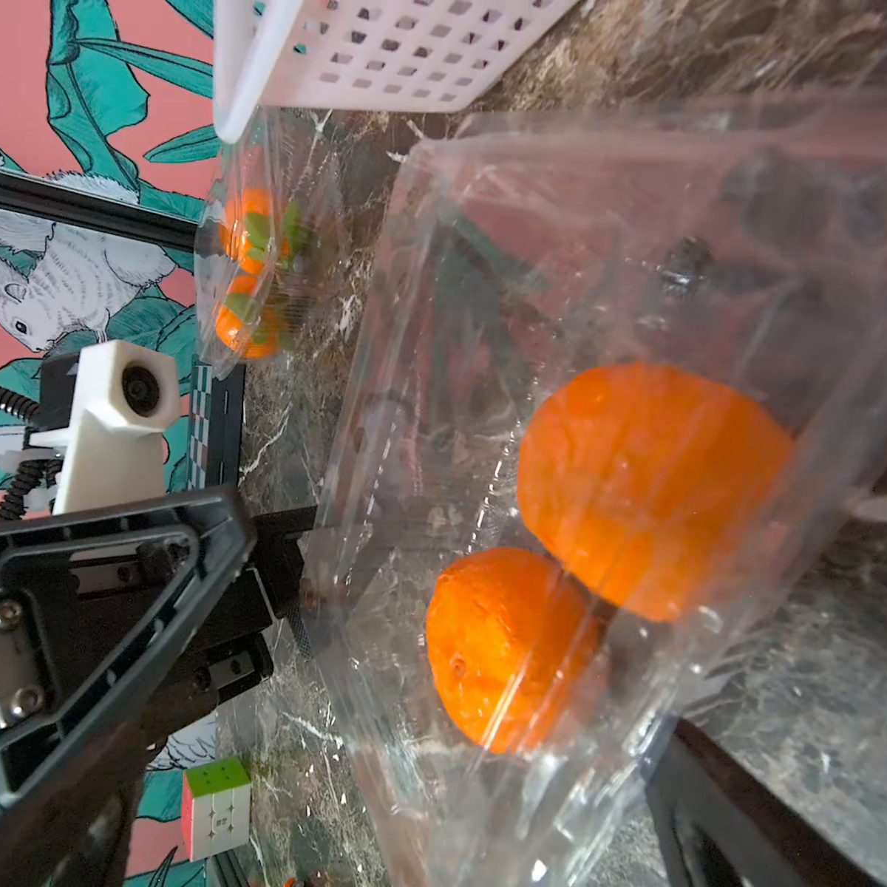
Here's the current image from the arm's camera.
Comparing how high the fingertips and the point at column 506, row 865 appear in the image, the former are higher.
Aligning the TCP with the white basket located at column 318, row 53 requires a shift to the left.
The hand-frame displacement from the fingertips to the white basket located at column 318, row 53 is 3 centimetres left, 13 centimetres up and 14 centimetres forward.
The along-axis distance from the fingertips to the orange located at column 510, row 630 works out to 5 centimetres.
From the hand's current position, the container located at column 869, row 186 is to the right.
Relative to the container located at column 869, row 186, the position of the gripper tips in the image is lower.
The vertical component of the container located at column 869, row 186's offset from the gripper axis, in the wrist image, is 9 centimetres up.
